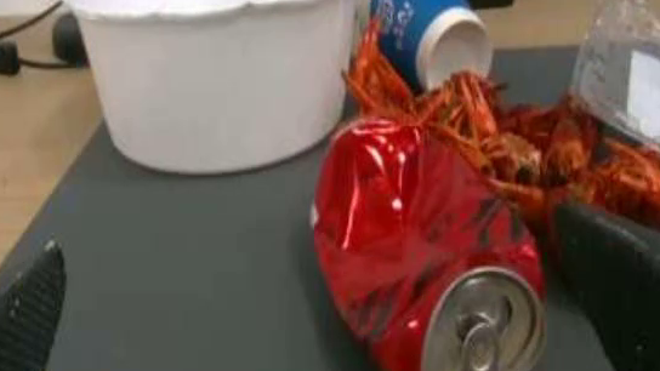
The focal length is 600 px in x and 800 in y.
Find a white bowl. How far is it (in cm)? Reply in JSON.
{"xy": [217, 43], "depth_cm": 35.6}
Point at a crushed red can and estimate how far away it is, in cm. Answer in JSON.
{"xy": [468, 315], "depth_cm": 21.4}
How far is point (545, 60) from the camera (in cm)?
53.9
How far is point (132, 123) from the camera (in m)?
0.402
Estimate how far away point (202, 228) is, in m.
0.352
